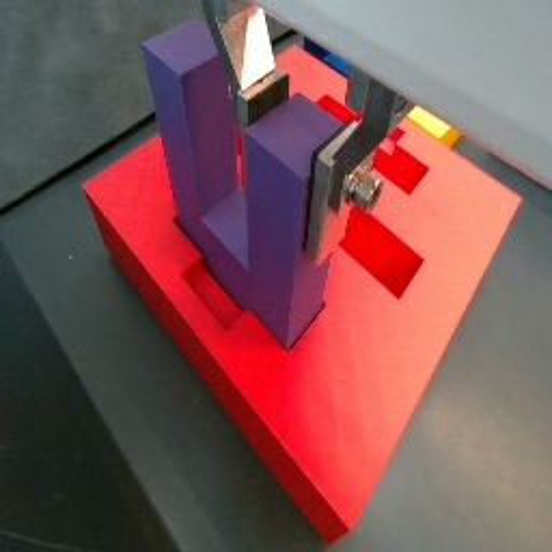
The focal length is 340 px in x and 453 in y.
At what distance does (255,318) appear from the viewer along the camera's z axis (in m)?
0.19

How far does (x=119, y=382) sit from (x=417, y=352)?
0.619ft

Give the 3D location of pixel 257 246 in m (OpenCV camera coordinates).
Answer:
(-0.006, -0.011, 0.160)

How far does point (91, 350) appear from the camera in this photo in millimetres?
236

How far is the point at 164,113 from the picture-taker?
171mm

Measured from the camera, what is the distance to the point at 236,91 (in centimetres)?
12.7

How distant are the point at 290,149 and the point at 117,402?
0.571 feet

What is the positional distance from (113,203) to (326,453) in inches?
7.08

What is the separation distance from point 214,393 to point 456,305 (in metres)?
0.16

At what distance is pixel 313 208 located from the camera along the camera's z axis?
122 millimetres

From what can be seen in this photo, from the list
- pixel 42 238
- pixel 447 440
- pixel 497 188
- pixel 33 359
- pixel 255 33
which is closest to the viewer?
pixel 255 33

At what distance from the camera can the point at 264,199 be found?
13.9cm

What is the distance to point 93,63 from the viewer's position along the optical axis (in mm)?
320

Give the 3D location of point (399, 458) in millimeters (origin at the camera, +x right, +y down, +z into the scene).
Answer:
(83, 86, 214)

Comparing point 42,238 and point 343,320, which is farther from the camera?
point 42,238

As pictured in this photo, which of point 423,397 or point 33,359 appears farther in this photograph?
point 423,397

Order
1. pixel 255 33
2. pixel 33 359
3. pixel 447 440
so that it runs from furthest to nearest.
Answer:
pixel 447 440, pixel 33 359, pixel 255 33

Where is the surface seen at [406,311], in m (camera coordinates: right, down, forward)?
(0.082, 0.015, 0.201)

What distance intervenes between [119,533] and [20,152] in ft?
0.87

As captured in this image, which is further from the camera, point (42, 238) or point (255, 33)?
point (42, 238)

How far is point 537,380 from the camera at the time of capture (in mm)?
245

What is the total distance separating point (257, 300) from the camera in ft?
0.61

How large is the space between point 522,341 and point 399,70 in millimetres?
266
